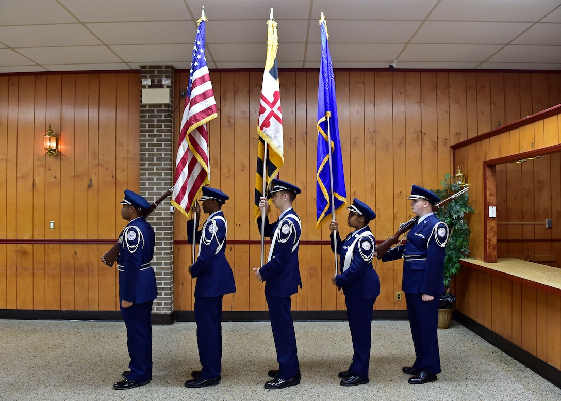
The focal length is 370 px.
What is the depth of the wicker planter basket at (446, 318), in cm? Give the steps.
Edges: (445, 308), (445, 329)
Physical size ~ 24.4 cm
Apparent size = 329 - 308 = 21 px
Distance from the camera = focal length * physical size / apparent size = 370 * 24.4 / 21 = 429.9 cm
